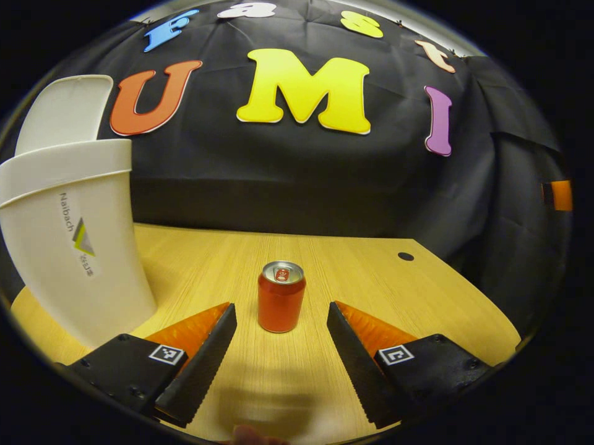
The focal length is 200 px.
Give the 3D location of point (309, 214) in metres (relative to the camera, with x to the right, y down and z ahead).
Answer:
(0.035, -0.026, 0.540)

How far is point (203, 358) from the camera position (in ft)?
0.22

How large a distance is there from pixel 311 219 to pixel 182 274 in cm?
36.3

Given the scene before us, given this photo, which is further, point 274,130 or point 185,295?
point 274,130

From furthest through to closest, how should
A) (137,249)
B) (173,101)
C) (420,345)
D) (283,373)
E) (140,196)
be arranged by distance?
1. (140,196)
2. (173,101)
3. (137,249)
4. (283,373)
5. (420,345)

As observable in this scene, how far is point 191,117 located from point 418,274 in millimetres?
737

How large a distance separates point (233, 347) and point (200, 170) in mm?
447

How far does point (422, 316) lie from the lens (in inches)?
10.73

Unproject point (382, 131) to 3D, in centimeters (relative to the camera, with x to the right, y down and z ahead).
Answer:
(23.2, -28.0, 44.7)

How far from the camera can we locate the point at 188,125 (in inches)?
15.63

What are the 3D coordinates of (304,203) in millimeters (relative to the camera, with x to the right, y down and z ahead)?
(21, -57, 523)

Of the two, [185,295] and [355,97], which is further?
[355,97]

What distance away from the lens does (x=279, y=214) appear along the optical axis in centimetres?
53.4

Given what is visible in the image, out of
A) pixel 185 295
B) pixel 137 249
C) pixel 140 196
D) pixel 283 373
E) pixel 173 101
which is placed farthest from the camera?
pixel 140 196

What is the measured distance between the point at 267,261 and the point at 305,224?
7.13 inches

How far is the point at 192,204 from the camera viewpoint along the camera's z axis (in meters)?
0.49

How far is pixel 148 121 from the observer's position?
1.186 ft

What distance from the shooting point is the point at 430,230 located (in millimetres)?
614

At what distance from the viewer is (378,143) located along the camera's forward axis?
18.11 inches

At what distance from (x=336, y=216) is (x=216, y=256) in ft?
1.11

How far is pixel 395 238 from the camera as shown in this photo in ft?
2.02

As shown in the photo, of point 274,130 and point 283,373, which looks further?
point 274,130

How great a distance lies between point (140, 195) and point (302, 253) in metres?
0.50
